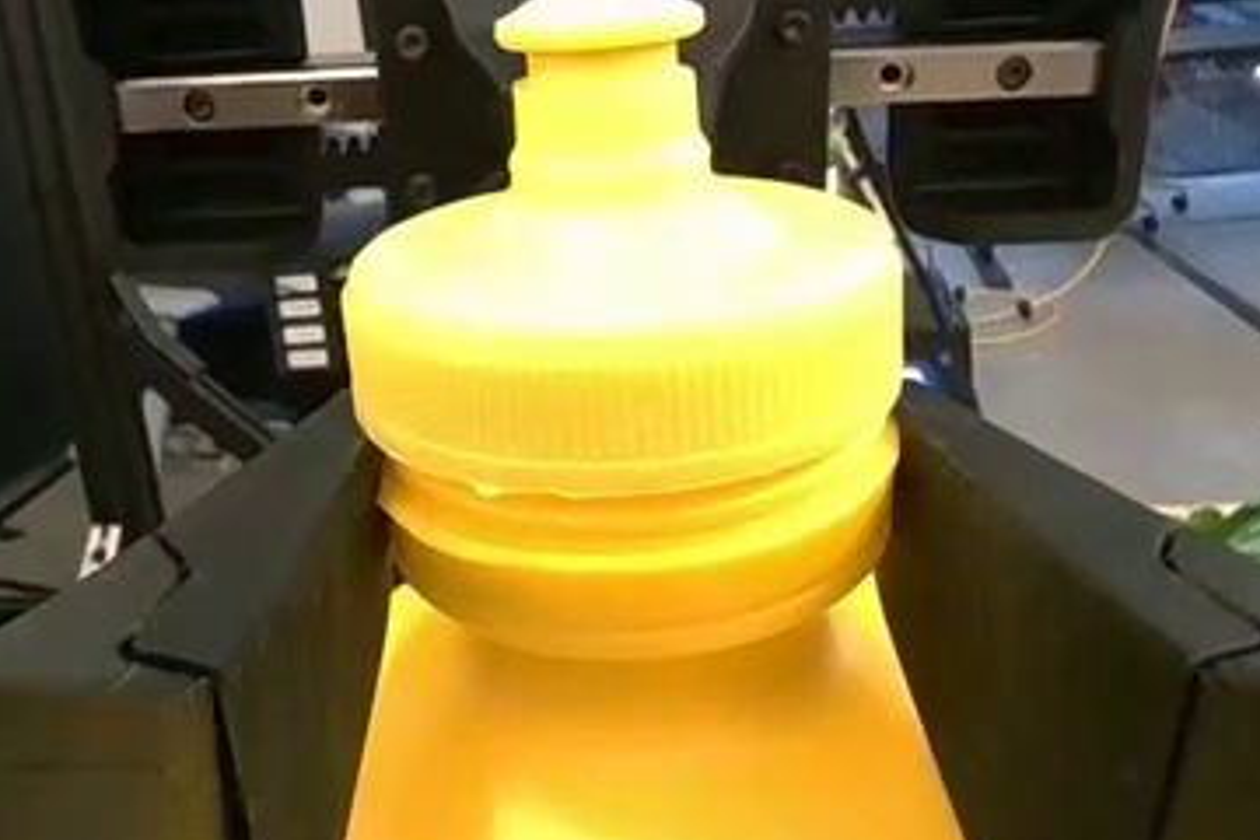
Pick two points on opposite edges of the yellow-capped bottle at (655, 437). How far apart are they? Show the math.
Actual size ≈ 4.1 cm
Opposite edges: (372, 437), (894, 437)
Size in pixels = 894 - 372 = 522 px
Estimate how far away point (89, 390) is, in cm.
67.0
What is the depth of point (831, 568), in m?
0.08
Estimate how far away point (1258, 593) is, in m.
0.07
